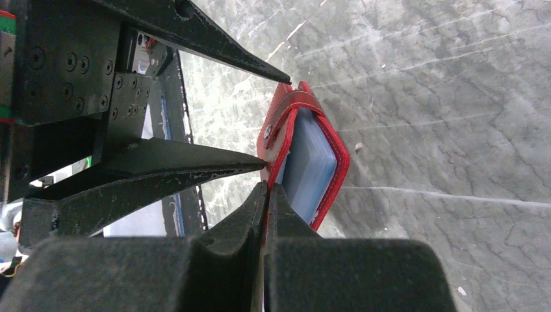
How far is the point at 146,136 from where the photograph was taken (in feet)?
1.644

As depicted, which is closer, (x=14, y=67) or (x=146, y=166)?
(x=14, y=67)

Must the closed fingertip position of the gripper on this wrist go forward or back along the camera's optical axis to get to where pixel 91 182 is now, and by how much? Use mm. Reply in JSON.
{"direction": "back", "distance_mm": 45}

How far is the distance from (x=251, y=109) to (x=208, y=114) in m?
0.089

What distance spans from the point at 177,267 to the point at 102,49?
11.1 centimetres

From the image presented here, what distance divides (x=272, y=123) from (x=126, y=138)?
0.084m

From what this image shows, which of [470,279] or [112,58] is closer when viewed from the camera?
[112,58]

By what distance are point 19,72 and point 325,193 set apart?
0.425 feet

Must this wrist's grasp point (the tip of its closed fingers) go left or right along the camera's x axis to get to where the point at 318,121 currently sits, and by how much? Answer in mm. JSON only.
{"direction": "right", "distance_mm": 27}

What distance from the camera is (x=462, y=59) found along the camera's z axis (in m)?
0.148

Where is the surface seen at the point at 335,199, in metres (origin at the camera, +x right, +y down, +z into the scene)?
(0.040, 0.033, 0.205)

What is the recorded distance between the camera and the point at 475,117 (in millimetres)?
143

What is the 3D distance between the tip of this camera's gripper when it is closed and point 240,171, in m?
0.025

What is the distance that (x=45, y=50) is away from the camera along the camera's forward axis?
0.083m

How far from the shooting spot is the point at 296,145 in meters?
0.154

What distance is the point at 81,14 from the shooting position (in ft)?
0.306

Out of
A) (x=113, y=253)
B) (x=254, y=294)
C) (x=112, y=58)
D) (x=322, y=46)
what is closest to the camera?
(x=113, y=253)

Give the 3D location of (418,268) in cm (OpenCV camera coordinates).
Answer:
(1.5, 1.3, 3.1)

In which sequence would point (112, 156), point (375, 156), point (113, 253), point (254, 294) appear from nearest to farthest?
1. point (113, 253)
2. point (254, 294)
3. point (112, 156)
4. point (375, 156)

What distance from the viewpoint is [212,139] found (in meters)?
0.337

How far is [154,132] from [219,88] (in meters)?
0.205

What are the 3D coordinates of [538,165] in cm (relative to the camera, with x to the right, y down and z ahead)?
(11.5, 0.5, 12.5)

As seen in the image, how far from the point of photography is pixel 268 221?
9.8cm

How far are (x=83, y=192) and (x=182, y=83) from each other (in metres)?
0.338

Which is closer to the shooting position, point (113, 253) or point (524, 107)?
point (113, 253)

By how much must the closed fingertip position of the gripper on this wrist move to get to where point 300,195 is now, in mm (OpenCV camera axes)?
(16, 3, 0)

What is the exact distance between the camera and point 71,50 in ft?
0.304
